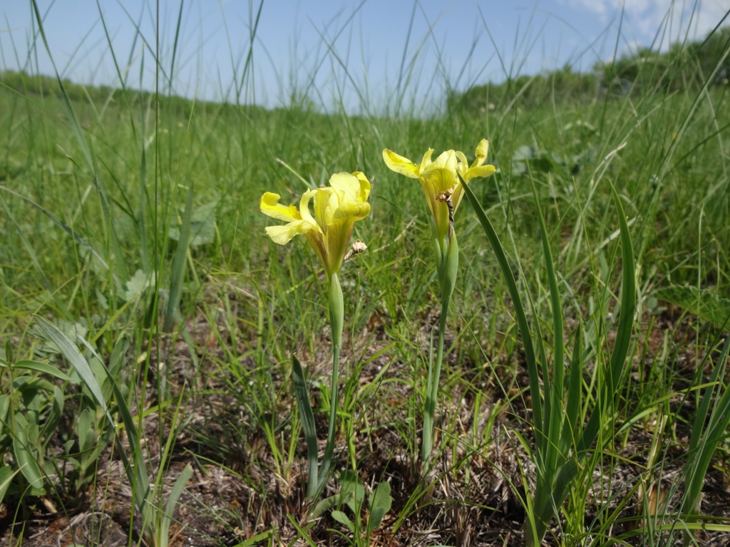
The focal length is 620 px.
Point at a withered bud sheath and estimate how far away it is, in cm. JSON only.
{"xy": [450, 206], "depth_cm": 26.6}
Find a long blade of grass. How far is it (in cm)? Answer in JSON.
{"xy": [621, 333], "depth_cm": 24.8}
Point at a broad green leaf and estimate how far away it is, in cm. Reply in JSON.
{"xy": [306, 425], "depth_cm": 28.1}
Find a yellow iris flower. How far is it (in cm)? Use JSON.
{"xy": [443, 179], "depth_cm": 26.9}
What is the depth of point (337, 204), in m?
0.25
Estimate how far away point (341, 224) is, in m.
0.26
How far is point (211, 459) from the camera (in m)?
0.35
